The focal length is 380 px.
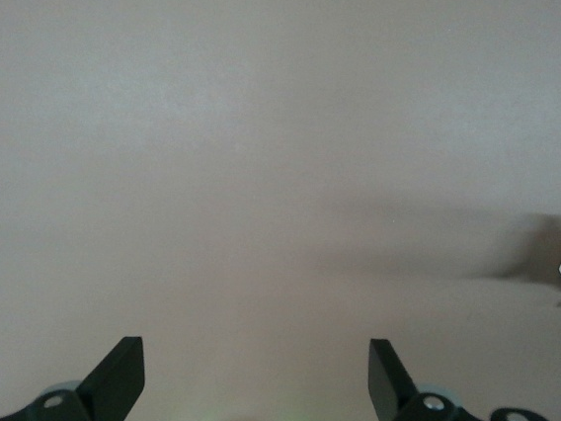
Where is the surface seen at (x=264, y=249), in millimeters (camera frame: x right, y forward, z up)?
(-27, 629, -64)

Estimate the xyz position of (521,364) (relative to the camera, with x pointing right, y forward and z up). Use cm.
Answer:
(42.3, 65.9, -26.9)

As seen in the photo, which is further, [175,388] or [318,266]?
[175,388]

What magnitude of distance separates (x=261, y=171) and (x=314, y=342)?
1.005 ft

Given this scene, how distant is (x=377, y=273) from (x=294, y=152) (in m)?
0.241

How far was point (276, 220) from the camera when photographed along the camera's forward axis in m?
0.621

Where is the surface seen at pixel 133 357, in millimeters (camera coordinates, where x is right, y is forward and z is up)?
(-55, 142, -55)

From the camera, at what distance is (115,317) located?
2.135 ft

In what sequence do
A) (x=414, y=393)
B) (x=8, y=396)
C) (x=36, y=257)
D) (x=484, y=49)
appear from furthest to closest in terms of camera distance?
(x=8, y=396)
(x=36, y=257)
(x=484, y=49)
(x=414, y=393)

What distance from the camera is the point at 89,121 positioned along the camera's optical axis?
23.45 inches

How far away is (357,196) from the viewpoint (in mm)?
613

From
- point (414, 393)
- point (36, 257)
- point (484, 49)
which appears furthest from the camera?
point (36, 257)

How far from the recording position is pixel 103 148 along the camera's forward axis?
1.977ft

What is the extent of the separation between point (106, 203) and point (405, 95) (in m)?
0.502

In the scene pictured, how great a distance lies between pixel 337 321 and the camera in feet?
2.128

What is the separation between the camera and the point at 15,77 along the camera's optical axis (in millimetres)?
586

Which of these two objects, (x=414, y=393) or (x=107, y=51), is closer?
(x=414, y=393)

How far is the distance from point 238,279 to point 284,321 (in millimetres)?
109

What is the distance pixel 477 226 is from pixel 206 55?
1.659ft

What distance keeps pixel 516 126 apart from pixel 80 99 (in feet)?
2.219

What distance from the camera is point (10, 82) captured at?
1.927 ft

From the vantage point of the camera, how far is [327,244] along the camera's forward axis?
62.7 cm
